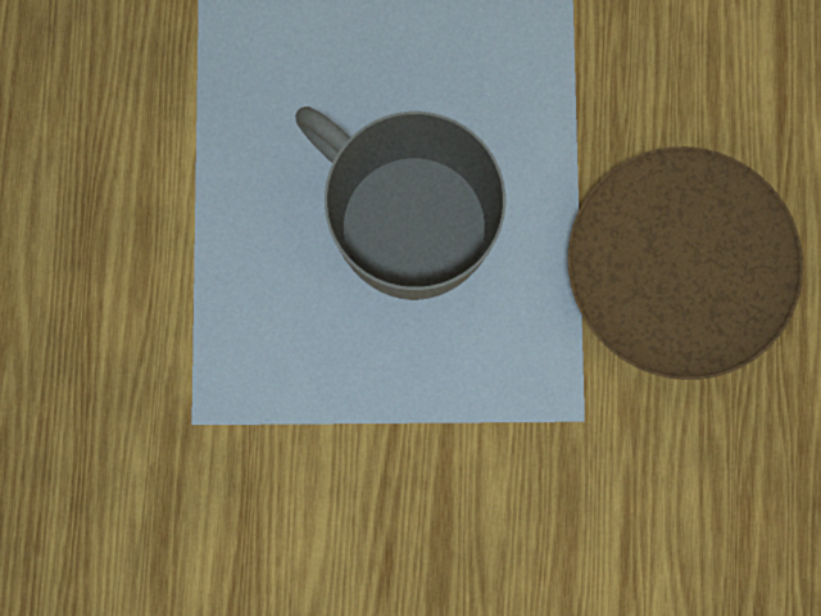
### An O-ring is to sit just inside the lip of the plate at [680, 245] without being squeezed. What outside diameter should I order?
Approx. 5 inches

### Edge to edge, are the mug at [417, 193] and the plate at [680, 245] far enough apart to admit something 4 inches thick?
No

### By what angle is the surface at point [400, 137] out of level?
Approx. 88 degrees

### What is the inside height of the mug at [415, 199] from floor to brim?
Approx. 3 inches

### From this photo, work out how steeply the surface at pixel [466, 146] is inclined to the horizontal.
Approx. 89 degrees

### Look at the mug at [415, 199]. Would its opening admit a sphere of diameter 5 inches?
No

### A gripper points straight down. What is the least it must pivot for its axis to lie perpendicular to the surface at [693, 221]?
Approx. 0 degrees

